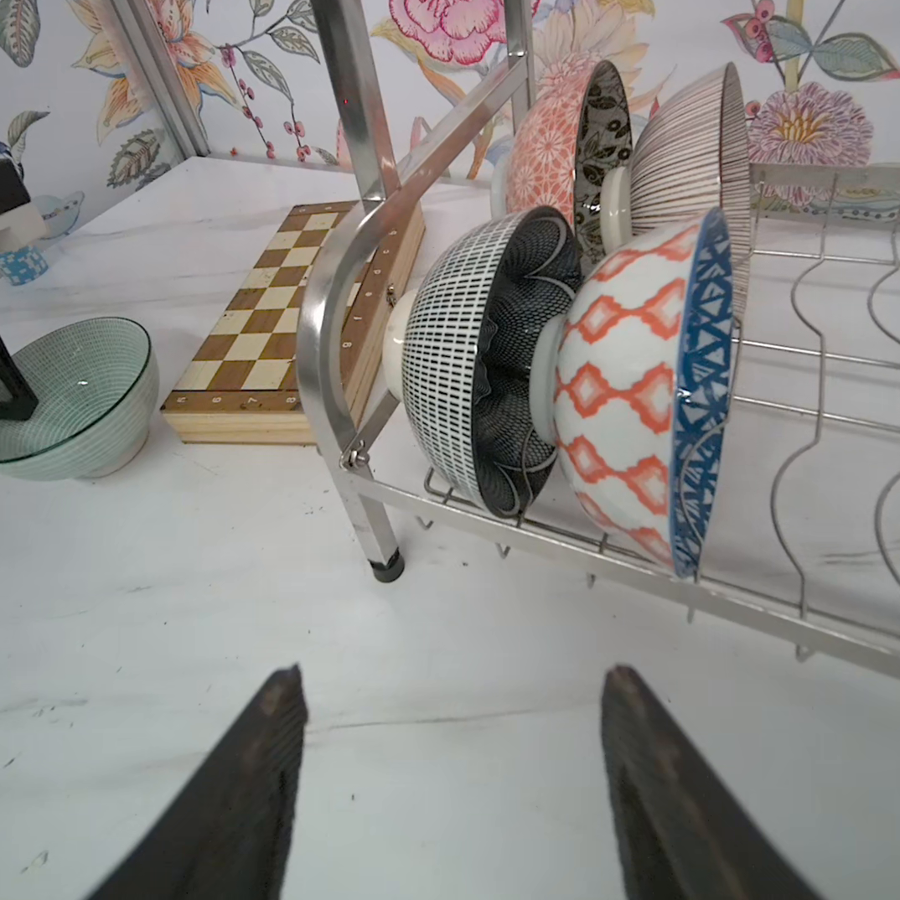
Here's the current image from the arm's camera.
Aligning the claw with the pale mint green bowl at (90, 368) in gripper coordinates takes 24.0 centimeters to the left and 8.1 centimeters down.
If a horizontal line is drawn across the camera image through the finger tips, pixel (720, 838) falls below it.
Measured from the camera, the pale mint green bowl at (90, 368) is 38.7 centimeters away.
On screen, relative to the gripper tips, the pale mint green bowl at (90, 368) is higher.
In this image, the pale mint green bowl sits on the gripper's left.
